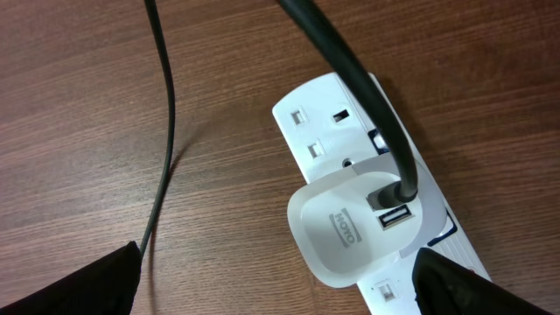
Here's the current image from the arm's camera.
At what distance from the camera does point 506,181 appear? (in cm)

About 16.8 centimeters

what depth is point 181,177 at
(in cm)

About 20.9 centimeters

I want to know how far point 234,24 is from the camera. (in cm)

About 21.5 centimeters

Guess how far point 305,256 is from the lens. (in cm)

About 13.5 centimeters

